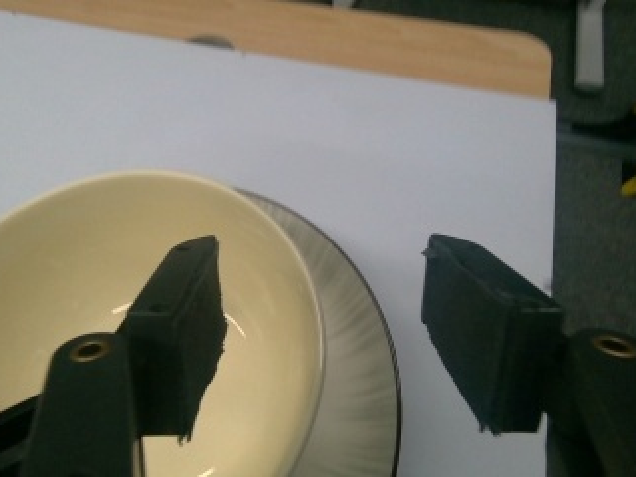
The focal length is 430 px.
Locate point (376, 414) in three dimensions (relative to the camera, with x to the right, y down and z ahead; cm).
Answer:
(2.0, 6.1, 15.1)

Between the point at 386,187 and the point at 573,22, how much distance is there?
1.37m

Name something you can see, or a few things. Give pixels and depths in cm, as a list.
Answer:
- bowl (102, 318): 16.6 cm

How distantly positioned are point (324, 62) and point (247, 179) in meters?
0.13

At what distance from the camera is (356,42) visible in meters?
0.32

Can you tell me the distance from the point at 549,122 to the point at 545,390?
0.22 meters

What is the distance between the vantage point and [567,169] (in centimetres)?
103.7

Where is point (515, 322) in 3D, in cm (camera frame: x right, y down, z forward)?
(3.1, 1.3, 7.1)

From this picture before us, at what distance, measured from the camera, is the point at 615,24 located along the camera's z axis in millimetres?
1260

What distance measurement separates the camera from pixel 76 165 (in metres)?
0.24

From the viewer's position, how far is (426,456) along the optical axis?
0.17 meters

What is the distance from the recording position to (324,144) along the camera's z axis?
246mm

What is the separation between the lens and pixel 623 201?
0.99 m

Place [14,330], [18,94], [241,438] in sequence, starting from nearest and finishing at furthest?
[14,330] < [241,438] < [18,94]

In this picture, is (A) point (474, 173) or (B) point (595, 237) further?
(B) point (595, 237)

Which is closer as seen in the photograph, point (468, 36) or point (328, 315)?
point (328, 315)

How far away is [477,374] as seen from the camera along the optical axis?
0.261ft

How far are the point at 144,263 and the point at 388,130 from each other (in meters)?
0.16
